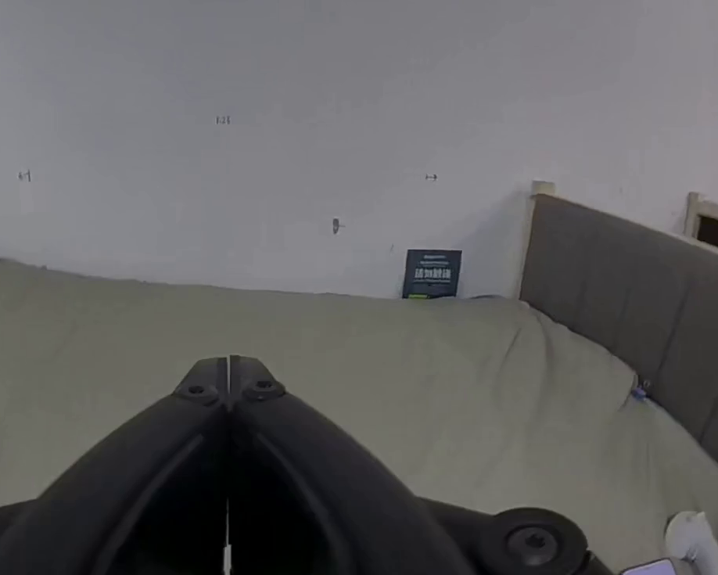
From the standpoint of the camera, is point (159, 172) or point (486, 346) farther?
point (159, 172)

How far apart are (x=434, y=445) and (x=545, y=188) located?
0.909 metres

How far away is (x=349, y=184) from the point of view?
124.9 centimetres

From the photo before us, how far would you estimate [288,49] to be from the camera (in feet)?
3.581

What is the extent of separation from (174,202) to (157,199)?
1.99 inches

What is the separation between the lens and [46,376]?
64.3 cm

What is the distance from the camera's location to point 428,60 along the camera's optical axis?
117.0 cm

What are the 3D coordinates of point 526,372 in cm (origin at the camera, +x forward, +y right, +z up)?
(88.4, 34.4, -18.2)

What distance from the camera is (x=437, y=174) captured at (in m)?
1.285

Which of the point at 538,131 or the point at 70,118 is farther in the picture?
the point at 538,131

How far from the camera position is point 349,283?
1.346 m

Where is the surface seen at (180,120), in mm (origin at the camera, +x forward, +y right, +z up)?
(1102, -491, 460)

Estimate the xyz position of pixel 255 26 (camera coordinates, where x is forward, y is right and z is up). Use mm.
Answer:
(1052, -259, 713)

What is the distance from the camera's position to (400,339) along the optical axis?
102.9 centimetres

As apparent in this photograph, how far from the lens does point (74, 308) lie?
90.3 cm

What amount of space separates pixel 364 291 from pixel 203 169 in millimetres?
599

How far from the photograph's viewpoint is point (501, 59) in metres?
1.200

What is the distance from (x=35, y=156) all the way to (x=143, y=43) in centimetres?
49.8

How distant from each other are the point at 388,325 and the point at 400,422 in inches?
15.15

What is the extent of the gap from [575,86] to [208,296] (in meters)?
1.289

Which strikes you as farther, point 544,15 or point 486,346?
point 544,15
